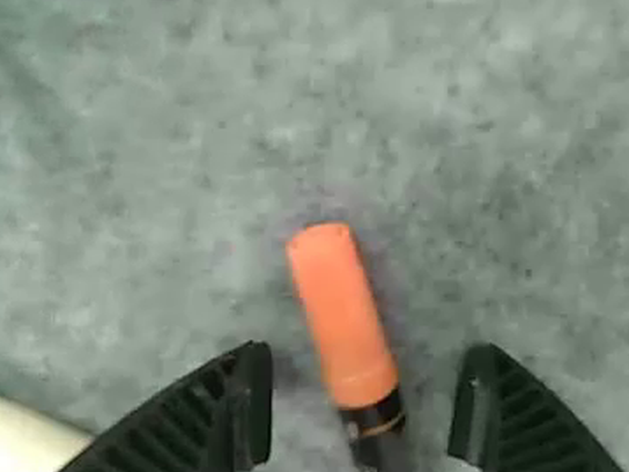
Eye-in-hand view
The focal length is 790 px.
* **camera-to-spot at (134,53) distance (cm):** 11.0
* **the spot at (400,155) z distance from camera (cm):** 11.4
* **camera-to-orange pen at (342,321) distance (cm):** 11.4
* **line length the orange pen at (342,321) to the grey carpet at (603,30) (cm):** 5.4
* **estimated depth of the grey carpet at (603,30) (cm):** 10.8
